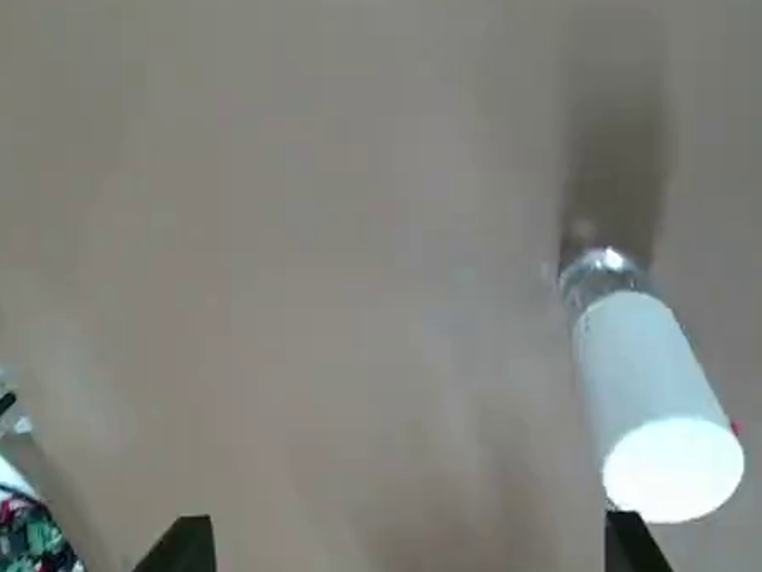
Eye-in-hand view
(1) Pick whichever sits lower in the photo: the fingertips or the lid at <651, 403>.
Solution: the fingertips
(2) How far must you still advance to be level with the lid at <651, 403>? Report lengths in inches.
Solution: roughly 4.5 inches
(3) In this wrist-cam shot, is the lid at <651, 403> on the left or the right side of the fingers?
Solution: right
